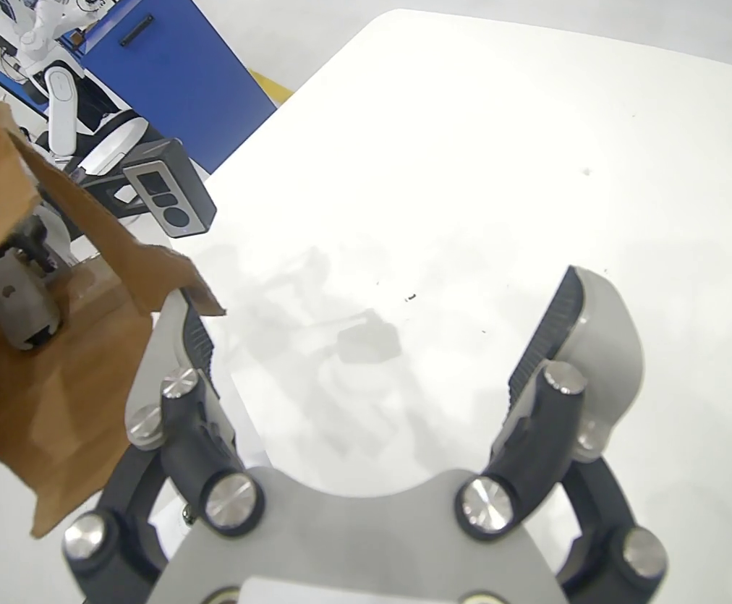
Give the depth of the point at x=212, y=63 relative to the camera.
It's about 115.4 cm away.
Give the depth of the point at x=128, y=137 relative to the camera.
It's about 186.7 cm away.
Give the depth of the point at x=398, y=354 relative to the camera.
It's about 33.5 cm away.
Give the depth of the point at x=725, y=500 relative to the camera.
It's about 21.3 cm away.
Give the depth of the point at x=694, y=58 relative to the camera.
It's about 32.7 cm away.
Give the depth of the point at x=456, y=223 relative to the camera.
It's about 36.4 cm away.
